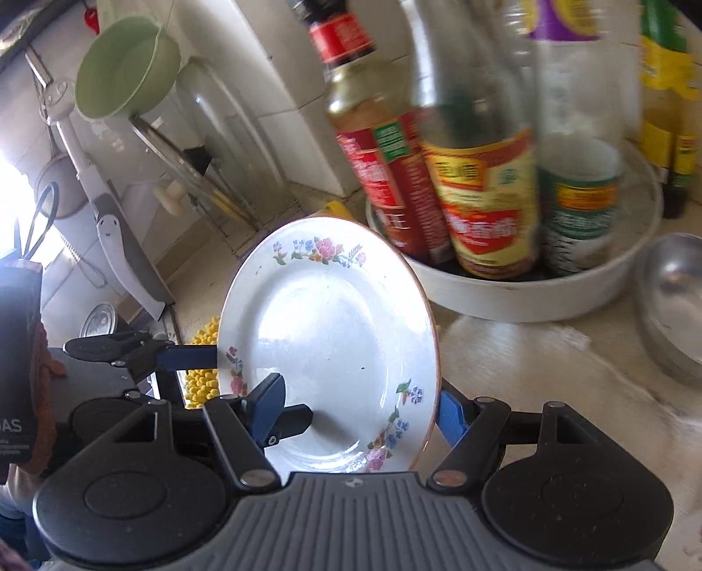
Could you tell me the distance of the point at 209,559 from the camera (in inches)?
1.36

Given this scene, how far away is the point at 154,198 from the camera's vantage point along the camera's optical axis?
0.41 m

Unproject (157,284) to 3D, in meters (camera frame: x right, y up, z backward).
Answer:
(-0.313, 0.033, -0.454)

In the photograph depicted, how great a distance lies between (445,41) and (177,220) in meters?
0.58

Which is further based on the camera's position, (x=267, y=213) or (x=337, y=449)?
(x=267, y=213)

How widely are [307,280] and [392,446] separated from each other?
0.326ft

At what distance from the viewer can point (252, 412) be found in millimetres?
99

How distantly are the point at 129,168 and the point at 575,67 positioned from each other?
0.55 m

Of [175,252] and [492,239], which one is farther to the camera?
[175,252]

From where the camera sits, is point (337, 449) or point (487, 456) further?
point (337, 449)

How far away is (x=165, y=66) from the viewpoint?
27.1 cm

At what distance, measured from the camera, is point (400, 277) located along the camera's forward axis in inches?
5.28

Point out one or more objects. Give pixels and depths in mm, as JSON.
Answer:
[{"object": "white round tray", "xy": [527, 290], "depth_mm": 181}]

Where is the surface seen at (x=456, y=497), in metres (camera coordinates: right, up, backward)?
(0.019, -0.036, -0.051)

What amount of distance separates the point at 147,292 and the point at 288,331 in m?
0.38

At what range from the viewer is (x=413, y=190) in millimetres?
193

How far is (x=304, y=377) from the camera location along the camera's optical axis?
176mm

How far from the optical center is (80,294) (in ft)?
1.55
